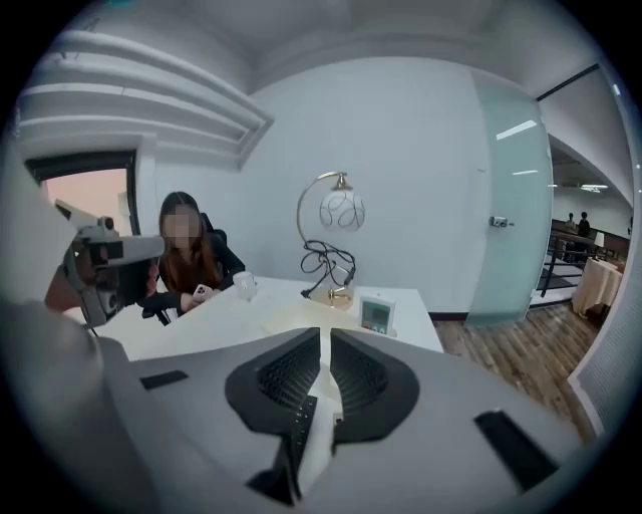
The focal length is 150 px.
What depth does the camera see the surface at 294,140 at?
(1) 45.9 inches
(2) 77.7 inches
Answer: 1
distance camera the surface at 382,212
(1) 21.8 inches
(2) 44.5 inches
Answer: 2
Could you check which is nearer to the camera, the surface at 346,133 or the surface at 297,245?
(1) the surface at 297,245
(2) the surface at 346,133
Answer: 2
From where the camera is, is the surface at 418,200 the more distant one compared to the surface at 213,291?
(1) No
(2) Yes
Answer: 2
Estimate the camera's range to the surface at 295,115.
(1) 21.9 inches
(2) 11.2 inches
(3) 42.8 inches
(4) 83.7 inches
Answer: 3
